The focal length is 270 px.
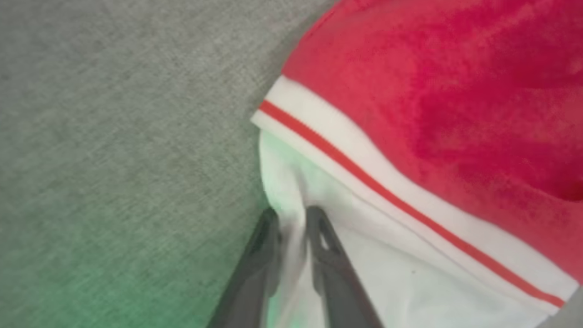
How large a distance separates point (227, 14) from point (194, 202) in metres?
0.056

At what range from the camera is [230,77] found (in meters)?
0.082

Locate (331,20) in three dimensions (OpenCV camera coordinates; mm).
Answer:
(13, -47, 90)

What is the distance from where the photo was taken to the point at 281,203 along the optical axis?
0.279ft

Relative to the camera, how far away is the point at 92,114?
2.81 inches

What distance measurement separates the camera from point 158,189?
0.075 m

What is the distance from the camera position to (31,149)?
67mm

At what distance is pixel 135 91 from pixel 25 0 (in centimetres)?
3.5

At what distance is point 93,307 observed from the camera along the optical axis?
2.77 inches

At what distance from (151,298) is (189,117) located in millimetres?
51

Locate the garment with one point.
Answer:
(471, 88)

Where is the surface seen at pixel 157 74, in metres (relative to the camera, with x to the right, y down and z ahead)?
(-0.037, -0.025, 0.076)

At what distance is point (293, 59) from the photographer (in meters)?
0.086

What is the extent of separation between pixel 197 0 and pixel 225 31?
0.012 meters

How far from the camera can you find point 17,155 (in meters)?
0.066
